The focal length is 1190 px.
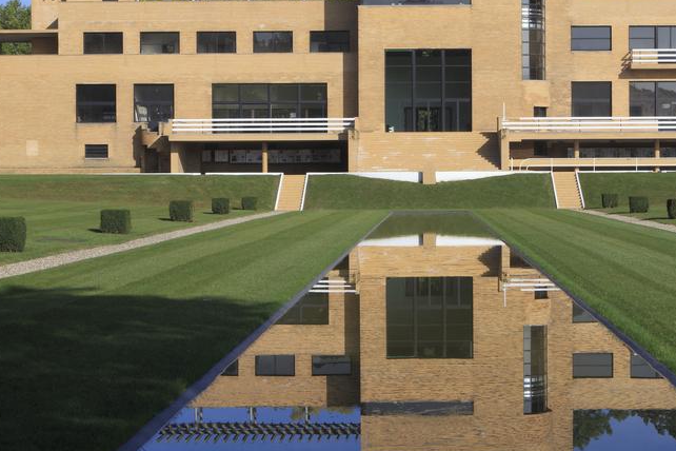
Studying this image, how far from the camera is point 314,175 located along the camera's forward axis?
61314mm

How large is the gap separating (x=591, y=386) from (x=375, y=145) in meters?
56.9

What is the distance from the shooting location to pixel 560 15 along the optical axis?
249 ft

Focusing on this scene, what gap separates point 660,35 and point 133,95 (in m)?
34.4

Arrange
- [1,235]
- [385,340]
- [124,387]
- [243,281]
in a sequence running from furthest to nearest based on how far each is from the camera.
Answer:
[1,235]
[243,281]
[385,340]
[124,387]

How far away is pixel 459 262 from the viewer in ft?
81.6

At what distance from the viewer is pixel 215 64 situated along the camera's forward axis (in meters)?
75.9

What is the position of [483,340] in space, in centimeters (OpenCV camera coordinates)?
(171, 135, 1393)

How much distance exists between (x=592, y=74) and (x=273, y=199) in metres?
29.0

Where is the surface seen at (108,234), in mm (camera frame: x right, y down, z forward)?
(-6624, 246, 35396)

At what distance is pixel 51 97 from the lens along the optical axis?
7601 cm

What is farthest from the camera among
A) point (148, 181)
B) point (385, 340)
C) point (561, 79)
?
point (561, 79)

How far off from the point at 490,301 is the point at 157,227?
2384cm

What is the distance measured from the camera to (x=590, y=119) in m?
69.6

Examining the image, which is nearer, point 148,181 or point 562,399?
point 562,399

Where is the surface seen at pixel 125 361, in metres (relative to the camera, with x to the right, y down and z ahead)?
(-2.21, 1.43, 12.81)

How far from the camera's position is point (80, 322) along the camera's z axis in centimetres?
1578

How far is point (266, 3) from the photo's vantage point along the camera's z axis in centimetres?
7757

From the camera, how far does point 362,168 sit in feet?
221

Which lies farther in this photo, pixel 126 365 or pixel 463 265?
pixel 463 265

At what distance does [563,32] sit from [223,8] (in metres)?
22.0

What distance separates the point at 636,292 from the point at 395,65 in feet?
181

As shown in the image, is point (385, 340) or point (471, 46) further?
point (471, 46)
